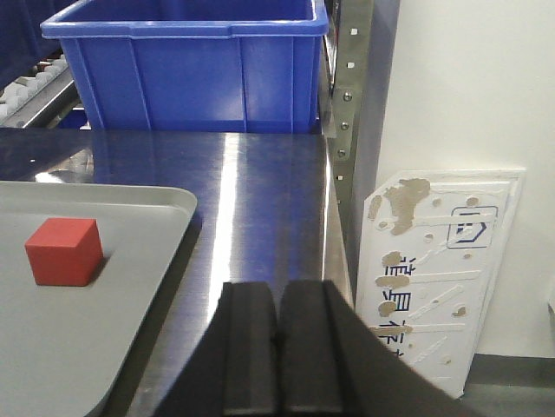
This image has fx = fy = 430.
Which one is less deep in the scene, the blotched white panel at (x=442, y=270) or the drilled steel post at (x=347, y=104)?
drilled steel post

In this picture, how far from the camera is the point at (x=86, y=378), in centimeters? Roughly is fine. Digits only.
25

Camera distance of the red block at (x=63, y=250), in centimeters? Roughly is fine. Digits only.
30

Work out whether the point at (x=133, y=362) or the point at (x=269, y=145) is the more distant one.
point at (x=269, y=145)

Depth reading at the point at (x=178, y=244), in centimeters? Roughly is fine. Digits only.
34

